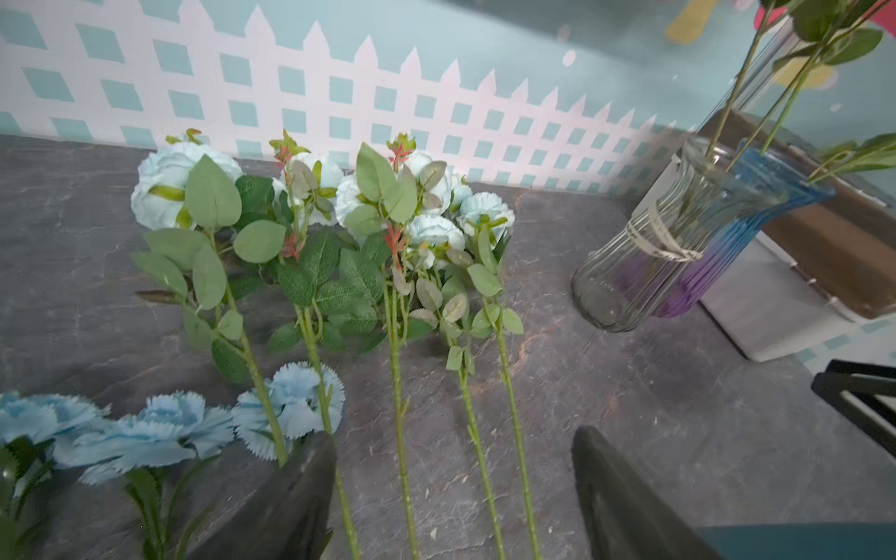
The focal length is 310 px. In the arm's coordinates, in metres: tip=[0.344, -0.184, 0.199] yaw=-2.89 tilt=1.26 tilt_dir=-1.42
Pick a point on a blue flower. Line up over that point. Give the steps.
Blue flower: pixel (290, 388)
Spot straight below the gripper: (378, 535)
Offset right in the image ≈ -0.078 m
Offset up in the image ≈ 0.067 m
Image right, in the arm's axes = (cos(yaw), sin(yaw)) = (cos(-2.89), sin(-2.89)) = (-0.969, -0.249)
Image up, in the arm's axes = (-sin(yaw), cos(yaw)) = (0.249, -0.969)
Move = offset right × image right + offset up × image up = -0.078 × (-0.969, -0.249) + 0.067 × (0.249, -0.969) = (0.092, -0.046) m
New position = tip + move = (0.344, -0.184) + (0.092, -0.046) = (0.436, -0.230) m
Length of the move = √(0.092² + (-0.046)²) = 0.103 m
Lined up already (within 0.02 m)? 0.103 ≥ 0.02, so no
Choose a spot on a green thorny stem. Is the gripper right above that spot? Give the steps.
Green thorny stem: pixel (390, 296)
Spot straight below the gripper: (378, 535)
Offset right in the image ≈ -0.021 m (as if seen from straight overhead; perspective puts the point's pixel right of the landing spot)
Offset up in the image ≈ 0.155 m
Image right, in the arm's axes = (cos(yaw), sin(yaw)) = (cos(-2.89), sin(-2.89)) = (-0.969, -0.249)
Image up, in the arm's axes = (-sin(yaw), cos(yaw)) = (0.249, -0.969)
Move = offset right × image right + offset up × image up = -0.021 × (-0.969, -0.249) + 0.155 × (0.249, -0.969) = (0.059, -0.145) m
New position = tip + move = (0.344, -0.184) + (0.059, -0.145) = (0.403, -0.329) m
Length of the move = √(0.059² + (-0.145)²) = 0.157 m
Lined up (within 0.02 m)? 0.157 ≥ 0.02, so no
